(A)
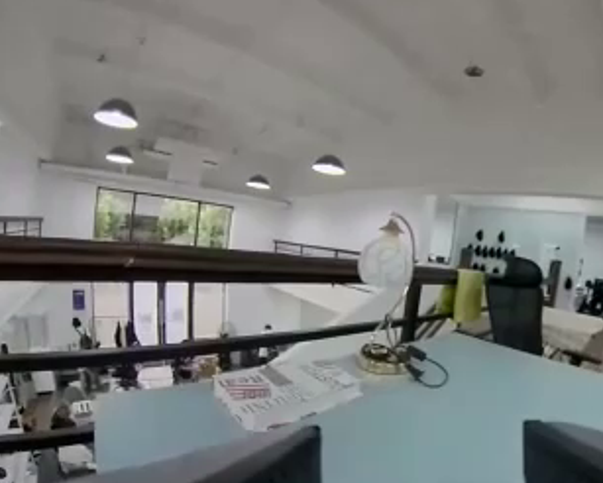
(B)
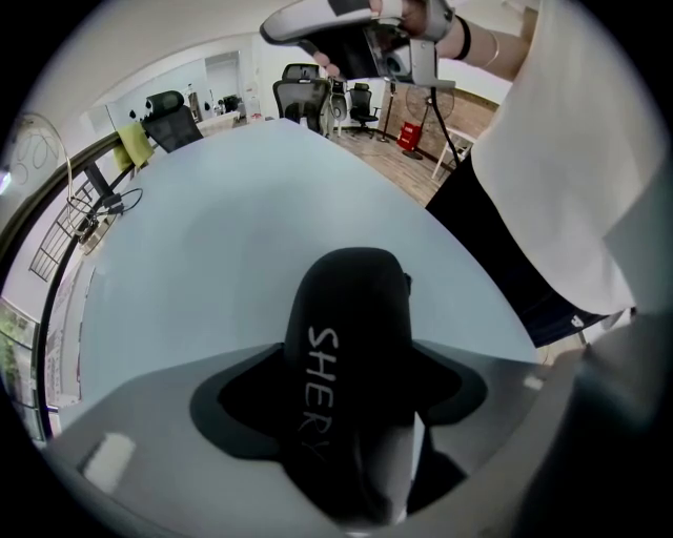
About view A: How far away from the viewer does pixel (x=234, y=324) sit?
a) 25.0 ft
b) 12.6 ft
a
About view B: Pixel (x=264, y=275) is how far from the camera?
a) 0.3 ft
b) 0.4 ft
b
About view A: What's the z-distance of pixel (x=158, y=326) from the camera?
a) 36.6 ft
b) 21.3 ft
b
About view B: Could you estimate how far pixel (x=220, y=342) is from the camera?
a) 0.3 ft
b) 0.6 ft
a
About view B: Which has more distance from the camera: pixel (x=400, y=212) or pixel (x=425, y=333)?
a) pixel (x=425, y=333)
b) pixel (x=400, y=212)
b
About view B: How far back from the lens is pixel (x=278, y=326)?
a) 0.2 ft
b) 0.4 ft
b
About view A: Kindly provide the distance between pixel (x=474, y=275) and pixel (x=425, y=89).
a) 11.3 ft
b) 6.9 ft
a
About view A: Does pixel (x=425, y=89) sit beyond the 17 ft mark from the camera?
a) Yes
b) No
b
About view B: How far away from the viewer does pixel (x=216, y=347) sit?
0.3 ft
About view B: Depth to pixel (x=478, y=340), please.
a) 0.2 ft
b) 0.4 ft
b
